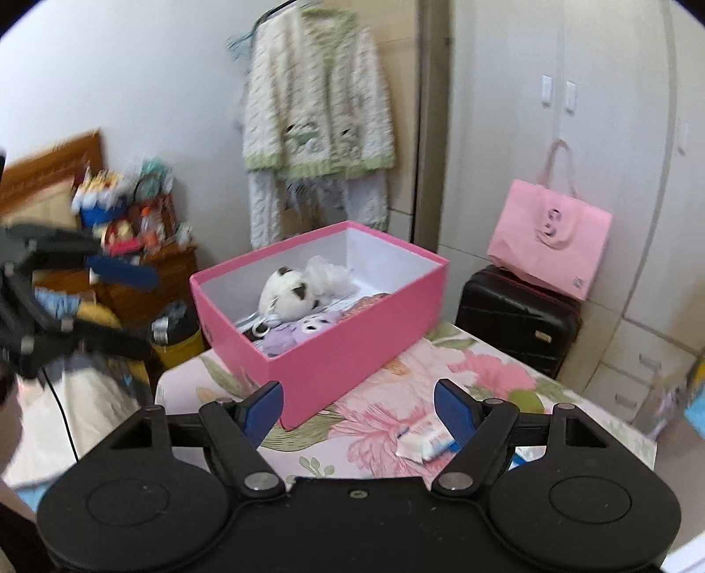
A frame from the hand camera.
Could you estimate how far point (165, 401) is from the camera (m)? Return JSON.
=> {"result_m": 0.349}
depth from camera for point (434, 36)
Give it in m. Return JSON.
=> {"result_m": 0.886}
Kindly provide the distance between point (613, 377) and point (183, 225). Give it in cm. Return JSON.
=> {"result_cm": 178.2}
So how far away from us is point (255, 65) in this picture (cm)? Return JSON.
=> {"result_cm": 77.9}
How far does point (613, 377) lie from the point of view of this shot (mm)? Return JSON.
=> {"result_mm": 857}
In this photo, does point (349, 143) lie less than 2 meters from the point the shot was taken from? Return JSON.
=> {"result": true}
